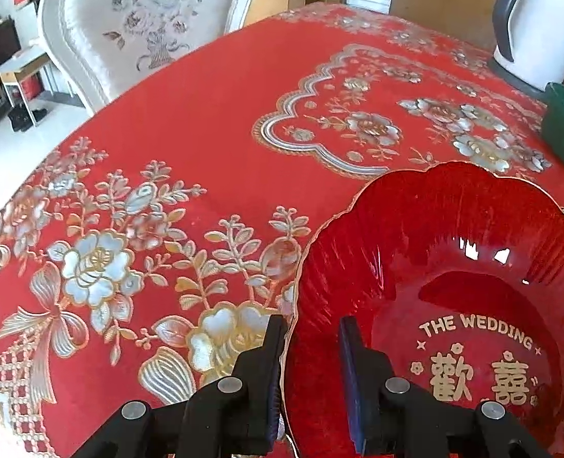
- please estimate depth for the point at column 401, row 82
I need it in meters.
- About 0.304 m.
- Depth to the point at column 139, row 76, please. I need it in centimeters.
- About 59.3 cm.
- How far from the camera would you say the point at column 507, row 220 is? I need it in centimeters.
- About 14.8 cm.
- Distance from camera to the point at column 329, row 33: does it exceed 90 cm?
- No.
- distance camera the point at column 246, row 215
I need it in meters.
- About 0.182 m.
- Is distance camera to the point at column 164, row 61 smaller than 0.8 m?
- Yes.
